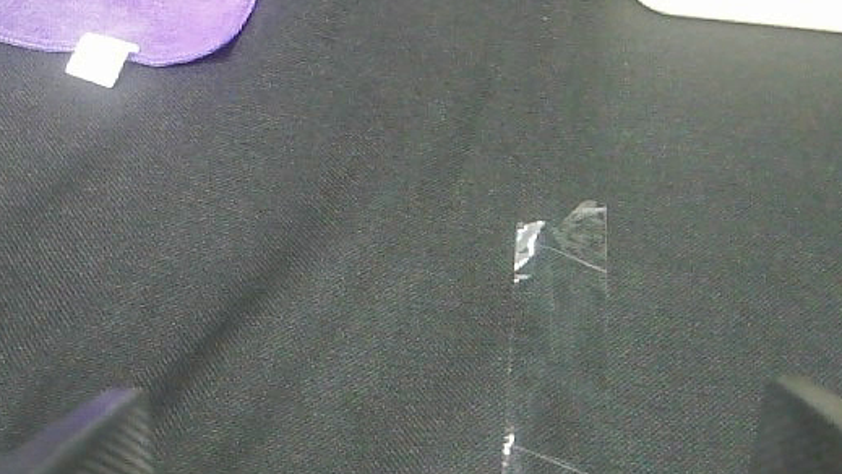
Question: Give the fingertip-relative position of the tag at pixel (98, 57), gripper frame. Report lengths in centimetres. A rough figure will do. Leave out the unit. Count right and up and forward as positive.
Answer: (-18, 0, 35)

